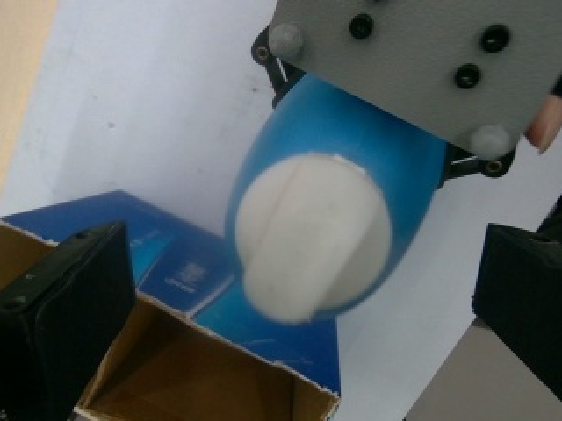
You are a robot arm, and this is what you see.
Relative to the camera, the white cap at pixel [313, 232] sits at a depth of 82 millimeters.
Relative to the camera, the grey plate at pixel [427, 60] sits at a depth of 79 millimeters.
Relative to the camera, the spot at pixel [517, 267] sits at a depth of 84 millimeters.
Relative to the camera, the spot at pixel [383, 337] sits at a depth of 398 millimeters.
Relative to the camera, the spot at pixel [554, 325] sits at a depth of 75 millimeters.
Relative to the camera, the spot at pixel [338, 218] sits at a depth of 82 millimeters.
